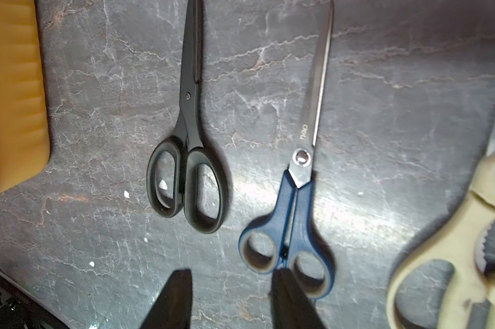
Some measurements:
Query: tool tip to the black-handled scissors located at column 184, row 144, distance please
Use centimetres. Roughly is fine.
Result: about 14 cm
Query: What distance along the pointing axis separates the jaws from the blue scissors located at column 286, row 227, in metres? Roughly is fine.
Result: about 0.08 m
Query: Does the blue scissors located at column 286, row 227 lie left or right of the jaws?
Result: right
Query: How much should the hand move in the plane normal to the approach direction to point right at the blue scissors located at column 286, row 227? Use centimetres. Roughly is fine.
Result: right by 4 cm, then down by 6 cm
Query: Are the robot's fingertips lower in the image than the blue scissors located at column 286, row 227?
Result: yes
